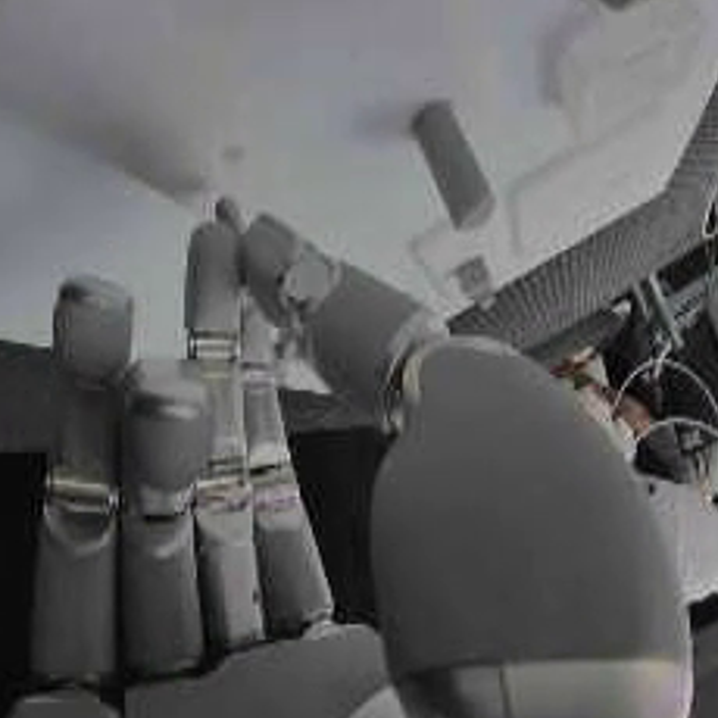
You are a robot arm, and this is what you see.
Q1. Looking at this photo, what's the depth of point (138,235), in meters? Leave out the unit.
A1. 0.147

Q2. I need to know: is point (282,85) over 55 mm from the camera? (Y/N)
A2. Y.

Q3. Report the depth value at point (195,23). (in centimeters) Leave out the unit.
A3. 8.7

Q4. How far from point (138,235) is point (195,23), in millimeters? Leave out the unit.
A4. 80

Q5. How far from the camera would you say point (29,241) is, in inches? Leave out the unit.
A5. 4.7

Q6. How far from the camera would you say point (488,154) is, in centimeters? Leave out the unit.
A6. 19.5

